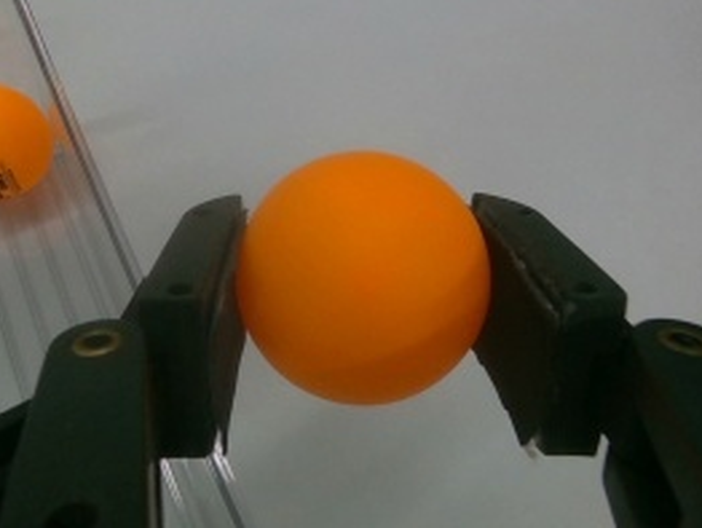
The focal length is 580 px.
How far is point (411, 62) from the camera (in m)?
0.29
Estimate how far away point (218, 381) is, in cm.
7.8
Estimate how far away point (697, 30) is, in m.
0.35
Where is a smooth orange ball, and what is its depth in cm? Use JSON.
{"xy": [365, 255], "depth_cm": 6.8}
